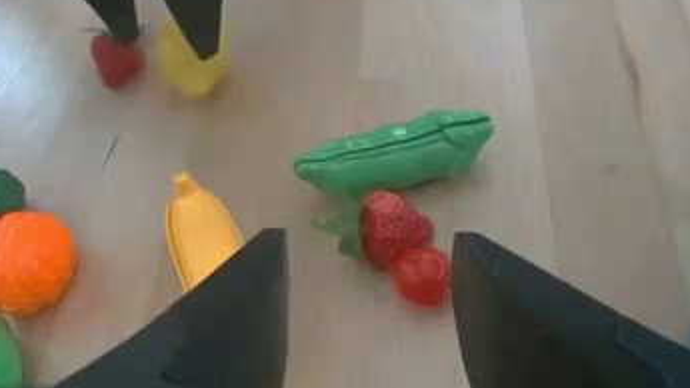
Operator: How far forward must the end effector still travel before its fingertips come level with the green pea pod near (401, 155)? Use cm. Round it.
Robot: 19 cm.
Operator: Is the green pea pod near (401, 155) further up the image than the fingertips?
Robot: Yes.
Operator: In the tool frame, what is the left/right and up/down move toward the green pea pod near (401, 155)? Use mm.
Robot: 32 mm to the right / 44 mm down.
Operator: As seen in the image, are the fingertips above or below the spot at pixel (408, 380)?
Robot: Above.
